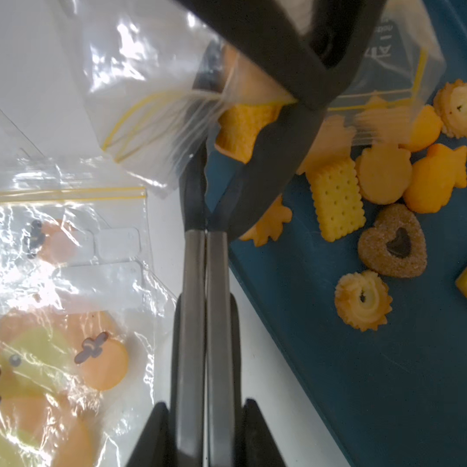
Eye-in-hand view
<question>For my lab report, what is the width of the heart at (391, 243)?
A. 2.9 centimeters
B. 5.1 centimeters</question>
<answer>B</answer>
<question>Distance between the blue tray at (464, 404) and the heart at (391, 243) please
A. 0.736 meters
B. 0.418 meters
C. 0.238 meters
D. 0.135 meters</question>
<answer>D</answer>
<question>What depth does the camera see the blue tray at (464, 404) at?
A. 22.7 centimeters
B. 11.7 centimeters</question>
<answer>A</answer>
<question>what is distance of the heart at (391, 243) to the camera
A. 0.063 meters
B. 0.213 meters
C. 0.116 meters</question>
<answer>B</answer>
